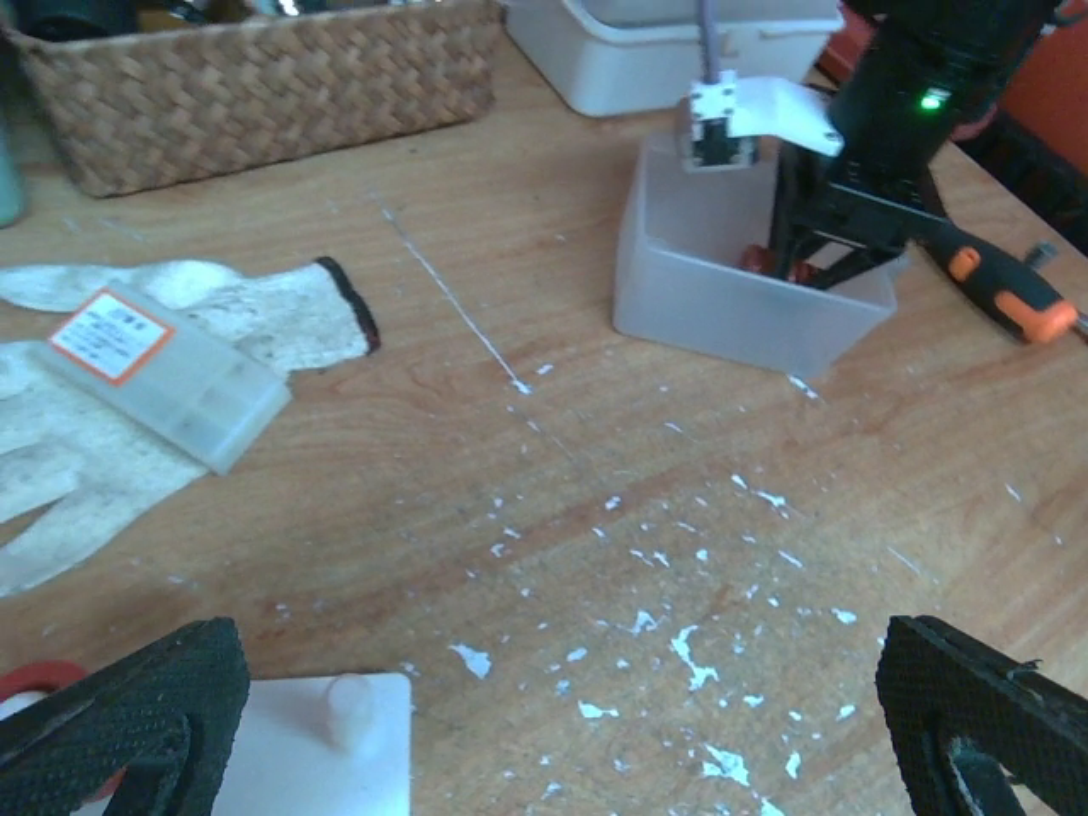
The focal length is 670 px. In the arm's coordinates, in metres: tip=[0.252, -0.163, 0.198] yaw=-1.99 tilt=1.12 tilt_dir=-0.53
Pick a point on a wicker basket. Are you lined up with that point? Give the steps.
Wicker basket: pixel (164, 109)
Where the gripper would land, going straight down: (450, 812)
Gap right in the image: about -0.183 m
Gap up in the image: about 0.298 m
Image right, in the arm's axes = (cos(yaw), sin(yaw)) = (cos(-1.99), sin(-1.99)) = (-0.407, -0.913)
Image up, in the arm's axes = (-sin(yaw), cos(yaw)) = (0.913, -0.407)
Move = gap right * image right + gap up * image up = -0.183 * (-0.407, -0.913) + 0.298 * (0.913, -0.407) = (0.347, 0.046) m
New position = tip + move = (0.252, -0.163) + (0.347, 0.046) = (0.599, -0.117) m
Distance to move = sqrt(0.347^2 + 0.046^2) = 0.350 m
Lined up (within 0.02 m)? 0.350 >= 0.02, so no
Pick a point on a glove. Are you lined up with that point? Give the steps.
Glove: pixel (73, 451)
Where the gripper would land, going straight down: (450, 812)
Gap right in the image: about -0.170 m
Gap up in the image: about 0.123 m
Image right, in the arm's axes = (cos(yaw), sin(yaw)) = (cos(-1.99), sin(-1.99)) = (-0.407, -0.913)
Image up, in the arm's axes = (-sin(yaw), cos(yaw)) = (0.913, -0.407)
Move = gap right * image right + gap up * image up = -0.170 * (-0.407, -0.913) + 0.123 * (0.913, -0.407) = (0.181, 0.105) m
New position = tip + move = (0.252, -0.163) + (0.181, 0.105) = (0.433, -0.058) m
Distance to move = sqrt(0.181^2 + 0.105^2) = 0.209 m
Lined up (within 0.02 m)? 0.209 >= 0.02, so no
